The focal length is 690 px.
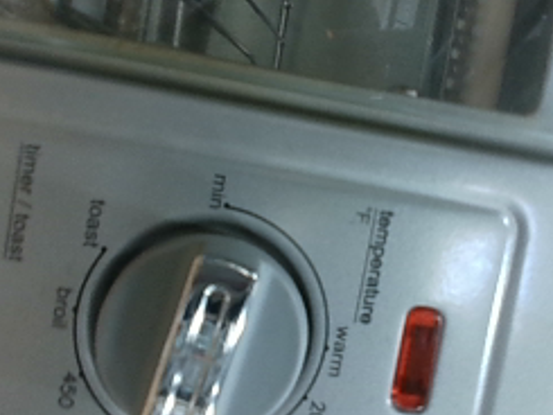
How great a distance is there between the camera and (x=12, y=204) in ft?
0.392

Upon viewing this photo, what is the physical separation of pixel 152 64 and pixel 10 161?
29mm

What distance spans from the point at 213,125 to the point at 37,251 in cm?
3.6

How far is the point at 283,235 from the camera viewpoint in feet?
0.393

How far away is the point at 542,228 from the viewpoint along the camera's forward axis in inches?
4.89

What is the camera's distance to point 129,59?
0.399 feet

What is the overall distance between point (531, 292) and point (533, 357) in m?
0.012

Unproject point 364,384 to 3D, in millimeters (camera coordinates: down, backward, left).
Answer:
(32, -123, -16)

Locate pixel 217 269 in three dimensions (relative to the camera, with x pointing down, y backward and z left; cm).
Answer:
(0.9, -10.4, 0.9)

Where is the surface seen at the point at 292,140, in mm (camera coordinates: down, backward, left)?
(-12, -119, -3)

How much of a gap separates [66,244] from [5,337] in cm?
1.9

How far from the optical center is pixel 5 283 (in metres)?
0.120

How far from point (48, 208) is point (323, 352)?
5.3 centimetres

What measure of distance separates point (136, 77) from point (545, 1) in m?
0.076

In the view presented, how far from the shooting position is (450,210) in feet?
0.400

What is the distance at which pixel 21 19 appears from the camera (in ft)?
0.407

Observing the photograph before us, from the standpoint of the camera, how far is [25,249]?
0.120 meters

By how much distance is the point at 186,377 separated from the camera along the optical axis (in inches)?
3.99
